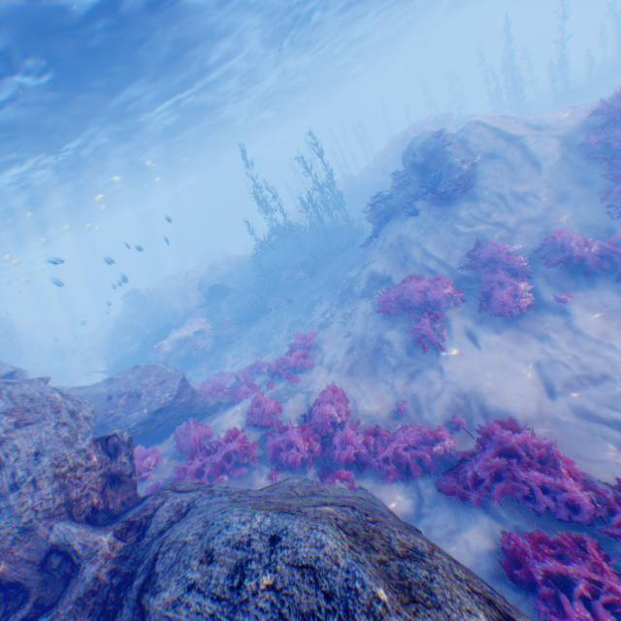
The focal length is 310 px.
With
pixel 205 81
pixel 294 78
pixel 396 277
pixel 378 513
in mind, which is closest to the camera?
pixel 378 513

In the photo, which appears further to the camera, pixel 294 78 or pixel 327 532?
pixel 294 78

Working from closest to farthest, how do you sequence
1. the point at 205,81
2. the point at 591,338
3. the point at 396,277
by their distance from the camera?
the point at 591,338
the point at 396,277
the point at 205,81

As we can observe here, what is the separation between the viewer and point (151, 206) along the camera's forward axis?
6222 cm

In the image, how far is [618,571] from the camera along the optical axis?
396 centimetres

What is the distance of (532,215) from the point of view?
10.0m

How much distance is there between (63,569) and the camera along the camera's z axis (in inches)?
165

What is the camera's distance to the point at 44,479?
15.6 feet

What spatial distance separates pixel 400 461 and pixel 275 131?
58966 millimetres

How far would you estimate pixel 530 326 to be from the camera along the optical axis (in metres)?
8.33

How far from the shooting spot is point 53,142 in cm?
1602

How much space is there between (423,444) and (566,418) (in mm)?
2994

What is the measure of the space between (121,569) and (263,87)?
1237 inches

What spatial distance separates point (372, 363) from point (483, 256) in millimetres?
4917

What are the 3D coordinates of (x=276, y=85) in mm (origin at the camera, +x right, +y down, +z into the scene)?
(-3070, -20019, 27672)

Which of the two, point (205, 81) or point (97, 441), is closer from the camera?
point (97, 441)

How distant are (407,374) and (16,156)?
2084 cm

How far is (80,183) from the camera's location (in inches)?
974

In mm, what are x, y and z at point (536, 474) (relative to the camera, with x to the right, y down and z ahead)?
(3735, 2723, 5141)

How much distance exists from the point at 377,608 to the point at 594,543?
3.94 meters

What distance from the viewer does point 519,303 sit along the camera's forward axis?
849cm

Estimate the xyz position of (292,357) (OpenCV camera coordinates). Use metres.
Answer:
(-0.69, 1.82, 12.01)

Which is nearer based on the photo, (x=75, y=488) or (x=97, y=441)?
(x=75, y=488)
